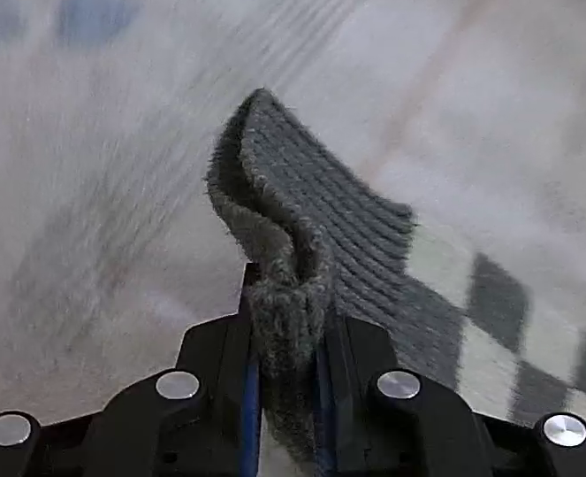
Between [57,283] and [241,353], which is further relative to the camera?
[57,283]

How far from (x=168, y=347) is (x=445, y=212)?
0.15 metres

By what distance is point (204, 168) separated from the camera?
27.1 centimetres

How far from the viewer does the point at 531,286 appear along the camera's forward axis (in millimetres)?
263

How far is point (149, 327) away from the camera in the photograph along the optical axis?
241mm

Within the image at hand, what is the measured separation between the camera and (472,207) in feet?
0.91

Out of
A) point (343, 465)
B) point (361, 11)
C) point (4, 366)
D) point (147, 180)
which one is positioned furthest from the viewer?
point (361, 11)

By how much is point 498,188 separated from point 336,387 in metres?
0.23

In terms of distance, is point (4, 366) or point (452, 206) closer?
point (4, 366)

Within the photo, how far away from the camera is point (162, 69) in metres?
0.29

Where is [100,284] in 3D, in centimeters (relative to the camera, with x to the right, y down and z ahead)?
(-9.0, 2.4, 24.5)

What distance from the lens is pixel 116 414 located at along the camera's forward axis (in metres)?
0.07

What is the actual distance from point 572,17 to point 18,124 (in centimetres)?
38.4

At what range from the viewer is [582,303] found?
0.861 feet

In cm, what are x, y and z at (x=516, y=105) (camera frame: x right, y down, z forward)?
(13.8, -7.7, 30.6)

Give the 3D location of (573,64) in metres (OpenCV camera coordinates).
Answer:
(0.195, -0.113, 0.325)

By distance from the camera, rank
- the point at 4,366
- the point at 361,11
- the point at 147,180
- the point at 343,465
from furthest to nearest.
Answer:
the point at 361,11, the point at 147,180, the point at 4,366, the point at 343,465

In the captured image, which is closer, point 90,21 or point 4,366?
point 4,366

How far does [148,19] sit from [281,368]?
266 mm

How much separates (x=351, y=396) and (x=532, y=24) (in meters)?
0.34

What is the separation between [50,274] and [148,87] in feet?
0.38

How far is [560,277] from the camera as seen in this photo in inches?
10.51

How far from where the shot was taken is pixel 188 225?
0.854 ft
